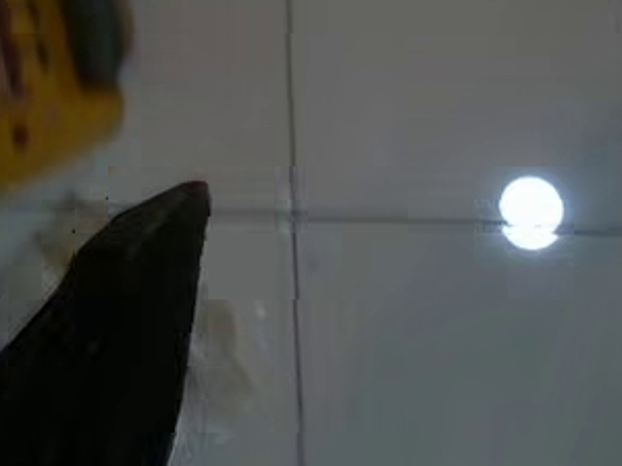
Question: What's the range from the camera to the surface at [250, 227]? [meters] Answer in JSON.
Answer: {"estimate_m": 0.659}

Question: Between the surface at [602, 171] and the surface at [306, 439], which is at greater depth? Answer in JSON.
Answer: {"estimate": "surface at [306, 439]"}

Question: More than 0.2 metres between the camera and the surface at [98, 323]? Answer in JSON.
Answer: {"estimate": false}

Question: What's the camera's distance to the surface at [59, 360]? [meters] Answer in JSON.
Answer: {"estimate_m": 0.081}

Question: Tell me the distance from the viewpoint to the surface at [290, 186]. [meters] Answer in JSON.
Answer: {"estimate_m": 0.641}

